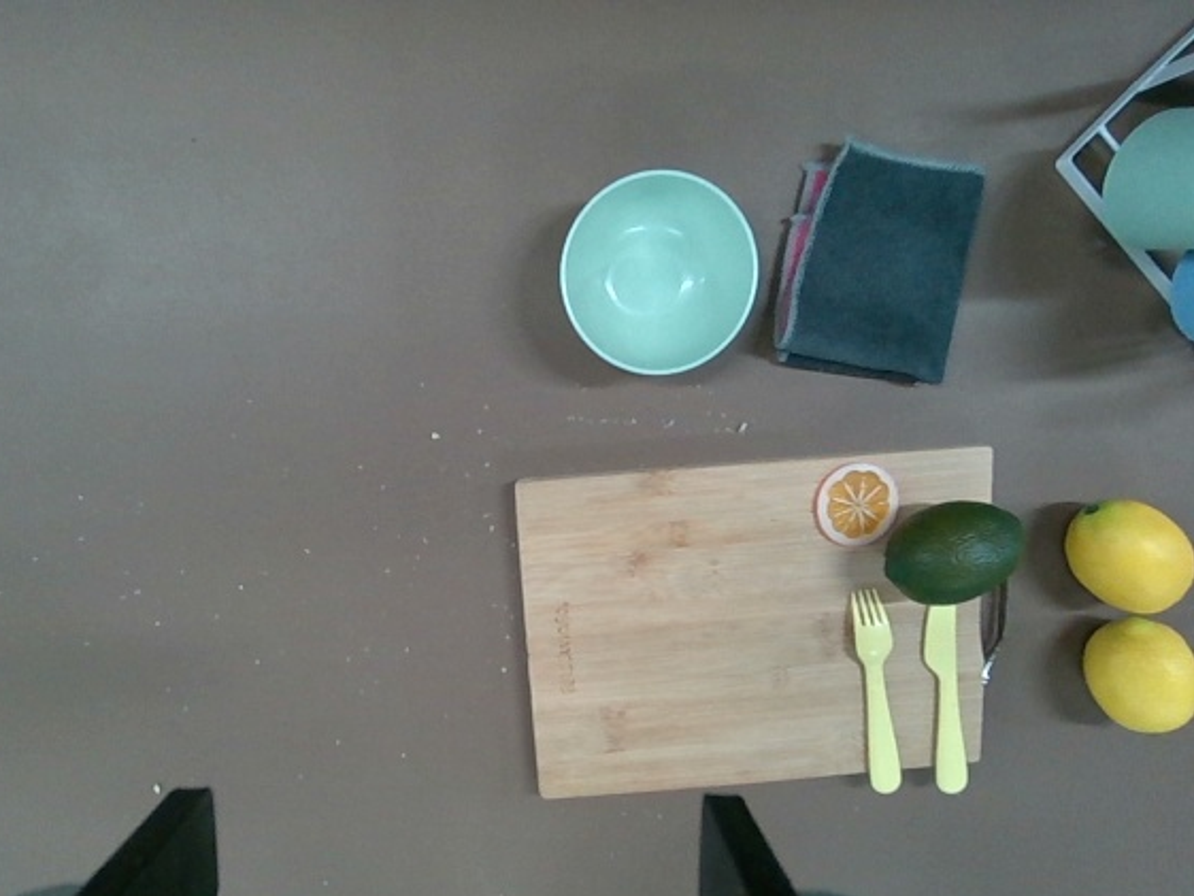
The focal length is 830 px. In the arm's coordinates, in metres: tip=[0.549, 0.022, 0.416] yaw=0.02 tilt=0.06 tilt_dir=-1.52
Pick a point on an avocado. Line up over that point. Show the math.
Avocado: pixel (952, 552)
Going straight down, the gripper lands at: (497, 497)
Offset right in the image ≈ 0.285 m
Offset up in the image ≈ -0.029 m
Image right, in the arm's axes = (cos(yaw), sin(yaw)) = (cos(0.02), sin(0.02)) = (1.000, 0.020)
Image up, in the arm's axes = (-sin(yaw), cos(yaw)) = (-0.020, 1.000)
Move = offset right × image right + offset up × image up = 0.285 × (1.000, 0.020) + (-0.029) × (-0.020, 1.000) = (0.286, -0.023) m
Goal = tip + move = (0.549, 0.022) + (0.286, -0.023) = (0.835, -0.001) m
Length of the move = √(0.286² + (-0.023)²) = 0.287 m
Lined up already (within 0.02 m)? 0.287 ≥ 0.02, so no
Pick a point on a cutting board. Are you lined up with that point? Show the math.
Cutting board: pixel (688, 590)
Going straight down, the gripper lands at: (497, 497)
Offset right in the image ≈ 0.132 m
Offset up in the image ≈ -0.066 m
Image right, in the arm's axes = (cos(yaw), sin(yaw)) = (cos(0.02), sin(0.02)) = (1.000, 0.020)
Image up, in the arm's axes = (-sin(yaw), cos(yaw)) = (-0.020, 1.000)
Move = offset right × image right + offset up × image up = 0.132 × (1.000, 0.020) + (-0.066) × (-0.020, 1.000) = (0.133, -0.063) m
Goal = tip + move = (0.549, 0.022) + (0.133, -0.063) = (0.682, -0.041) m
Length of the move = √(0.133² + (-0.063)²) = 0.147 m
Lined up (within 0.02 m)? 0.147 ≥ 0.02, so no
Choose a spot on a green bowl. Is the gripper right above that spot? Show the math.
Green bowl: pixel (658, 254)
Going straight down, the gripper lands at: (497, 497)
Offset right in the image ≈ 0.108 m
Offset up in the image ≈ 0.160 m
Image right, in the arm's axes = (cos(yaw), sin(yaw)) = (cos(0.02), sin(0.02)) = (1.000, 0.020)
Image up, in the arm's axes = (-sin(yaw), cos(yaw)) = (-0.020, 1.000)
Move = offset right × image right + offset up × image up = 0.108 × (1.000, 0.020) + 0.160 × (-0.020, 1.000) = (0.105, 0.162) m
Goal = tip + move = (0.549, 0.022) + (0.105, 0.162) = (0.654, 0.184) m
Length of the move = √(0.105² + 0.162²) = 0.193 m
Lined up (within 0.02 m)? 0.193 ≥ 0.02, so no
